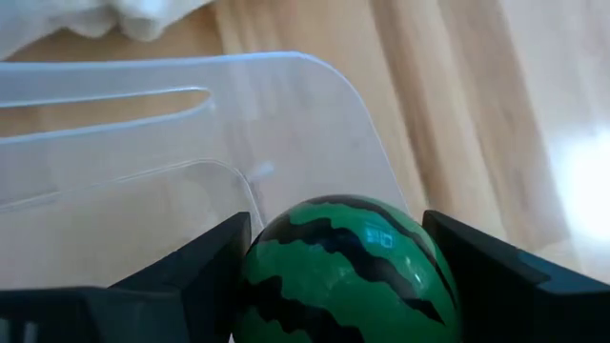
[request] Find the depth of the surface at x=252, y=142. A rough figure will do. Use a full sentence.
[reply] Seen from the camera, the surface at x=252, y=142 lies at a depth of 6 inches.
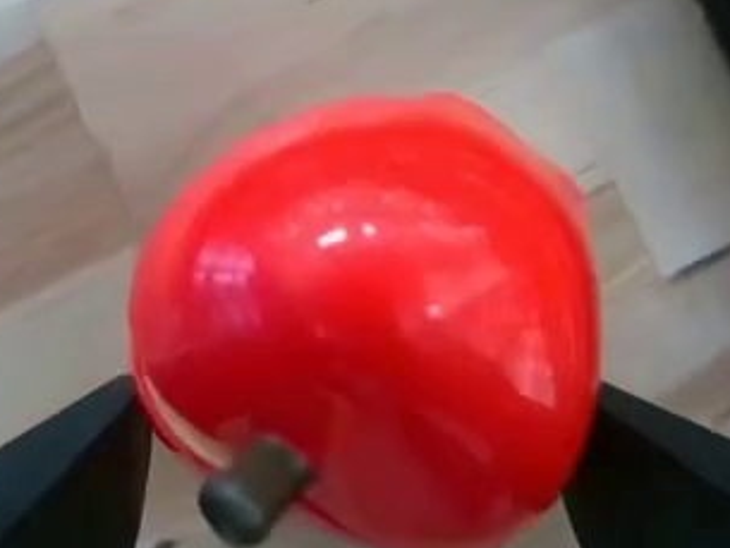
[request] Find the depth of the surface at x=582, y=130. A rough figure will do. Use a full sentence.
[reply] Seen from the camera, the surface at x=582, y=130 lies at a depth of 5 inches.
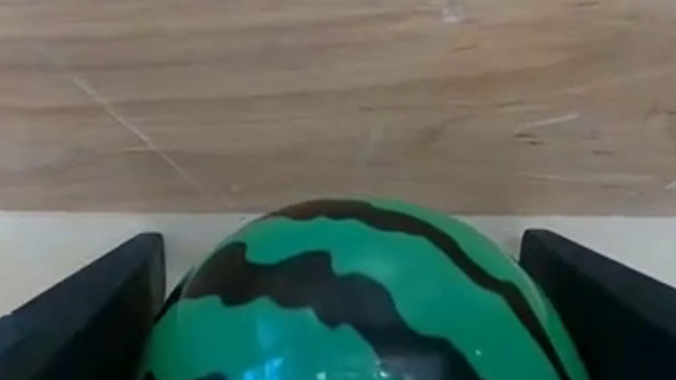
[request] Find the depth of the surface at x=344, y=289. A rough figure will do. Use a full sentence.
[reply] Seen from the camera, the surface at x=344, y=289 lies at a depth of 3 inches.
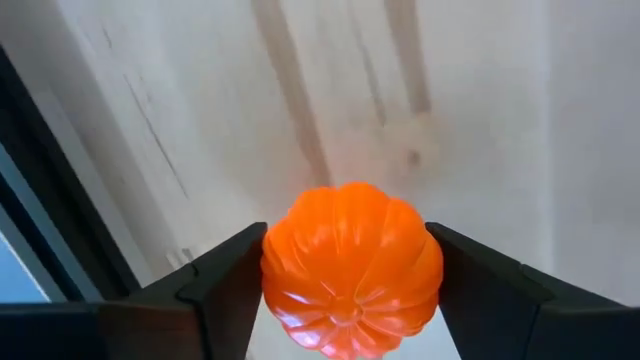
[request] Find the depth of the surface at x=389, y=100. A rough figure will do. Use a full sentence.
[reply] Seen from the camera, the surface at x=389, y=100 lies at a depth of 5 inches.
